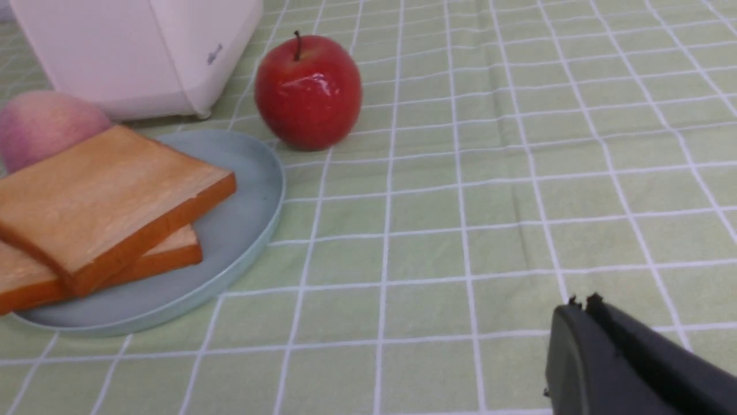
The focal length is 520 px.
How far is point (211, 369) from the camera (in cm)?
27.0
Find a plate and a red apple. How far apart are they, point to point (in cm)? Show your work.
Plate: pixel (136, 306), depth ≈ 30.9 cm
Red apple: pixel (308, 94), depth ≈ 35.8 cm
Gap across the image ≈ 16.6 cm
Depth gap = 35.8 − 30.9 = 4.9 cm
Distance = √(gap across the image² + depth gap²) = √(16.6² + 4.9²) = 17.3 cm
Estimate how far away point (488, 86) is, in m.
0.43
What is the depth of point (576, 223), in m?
0.30
